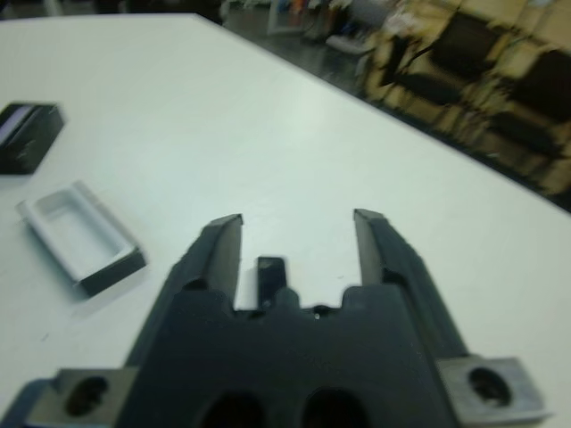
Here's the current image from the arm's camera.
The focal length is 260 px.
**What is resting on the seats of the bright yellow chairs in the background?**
The chairs are dark, not bright yellow.

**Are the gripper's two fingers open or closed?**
Open

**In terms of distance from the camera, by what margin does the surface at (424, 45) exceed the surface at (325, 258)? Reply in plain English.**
With the surface at (325, 258) set to zero depth, the surface at (424, 45) sits at 1885 millimetres.

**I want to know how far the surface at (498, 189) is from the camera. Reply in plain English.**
From the look of it, the surface at (498, 189) is 442 millimetres from the camera.

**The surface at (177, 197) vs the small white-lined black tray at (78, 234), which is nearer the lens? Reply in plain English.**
Between the surface at (177, 197) and the small white-lined black tray at (78, 234), the lens is nearest to the small white-lined black tray at (78, 234).

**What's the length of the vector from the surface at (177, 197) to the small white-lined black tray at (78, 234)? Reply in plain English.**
The actual distance between the surface at (177, 197) and the small white-lined black tray at (78, 234) is close to 91 millimetres.

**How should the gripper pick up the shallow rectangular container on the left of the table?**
Grip it gently by opposite outer sides.

